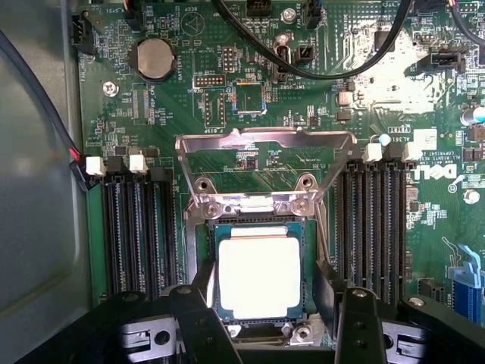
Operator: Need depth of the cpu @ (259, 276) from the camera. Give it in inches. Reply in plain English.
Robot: The distance from the camera to the cpu @ (259, 276) is 6.2 in.
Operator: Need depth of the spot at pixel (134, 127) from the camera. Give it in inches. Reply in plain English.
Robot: The distance from the camera to the spot at pixel (134, 127) is 6.3 in.
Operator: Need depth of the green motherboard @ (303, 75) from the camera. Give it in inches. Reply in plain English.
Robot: The distance from the camera to the green motherboard @ (303, 75) is 5.7 in.
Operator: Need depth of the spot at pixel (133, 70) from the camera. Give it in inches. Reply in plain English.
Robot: The distance from the camera to the spot at pixel (133, 70) is 6.2 in.
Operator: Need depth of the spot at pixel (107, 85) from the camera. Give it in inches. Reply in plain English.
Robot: The distance from the camera to the spot at pixel (107, 85) is 6.2 in.
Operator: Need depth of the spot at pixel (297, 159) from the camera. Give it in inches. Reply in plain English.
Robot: The distance from the camera to the spot at pixel (297, 159) is 6.4 in.
